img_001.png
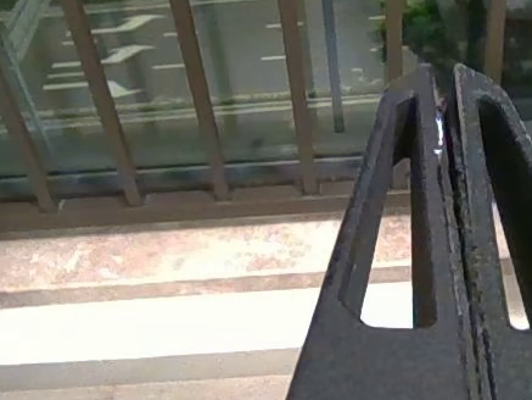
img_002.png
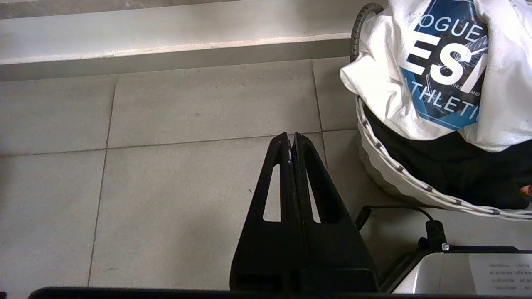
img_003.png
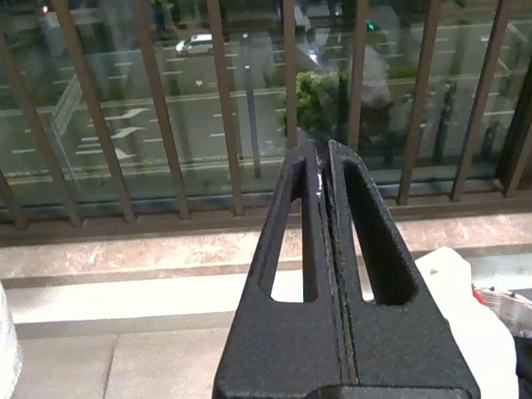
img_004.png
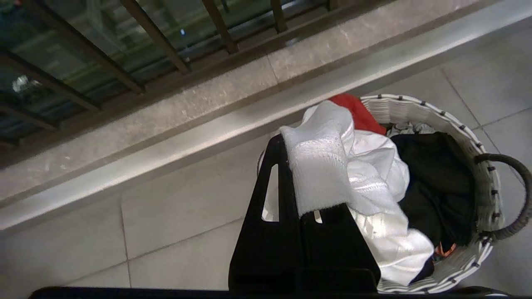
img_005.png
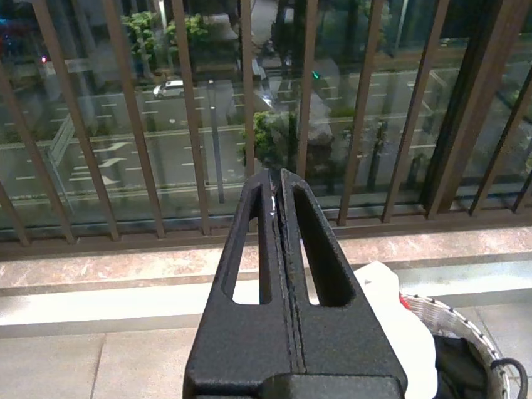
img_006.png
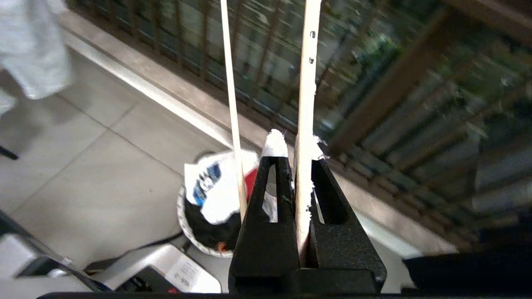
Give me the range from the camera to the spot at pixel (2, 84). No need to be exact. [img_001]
The spot at pixel (2, 84) sits about 1076 millimeters away.
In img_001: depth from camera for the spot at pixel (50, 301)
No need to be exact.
1204 millimeters.
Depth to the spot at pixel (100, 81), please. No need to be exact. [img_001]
Roughly 1051 millimeters.
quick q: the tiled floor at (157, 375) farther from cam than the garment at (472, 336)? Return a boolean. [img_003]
true
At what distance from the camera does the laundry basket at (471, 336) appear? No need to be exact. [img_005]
Roughly 923 millimeters from the viewpoint.
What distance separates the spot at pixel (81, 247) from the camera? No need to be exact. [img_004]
It's roughly 971 millimeters from the lens.
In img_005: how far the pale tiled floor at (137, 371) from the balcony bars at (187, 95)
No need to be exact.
830 millimeters
